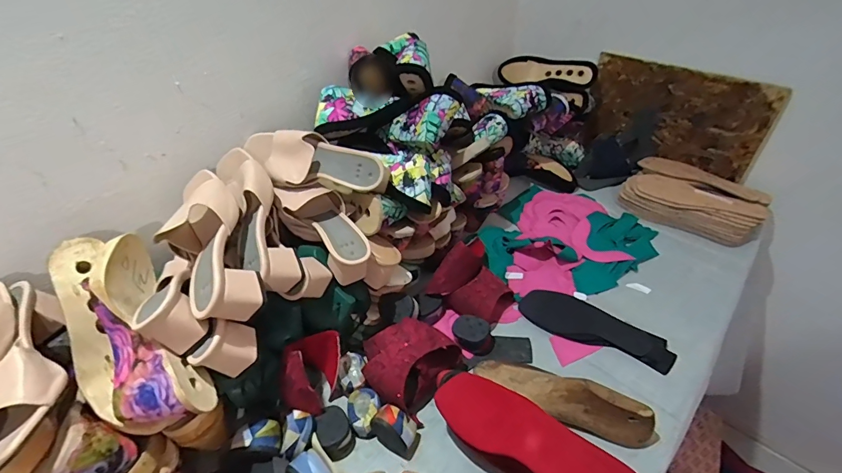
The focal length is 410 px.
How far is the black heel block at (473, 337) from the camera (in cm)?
67.3
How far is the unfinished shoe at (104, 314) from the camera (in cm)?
47.7
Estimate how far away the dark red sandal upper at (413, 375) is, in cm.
62.4
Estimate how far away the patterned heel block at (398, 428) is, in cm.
56.5
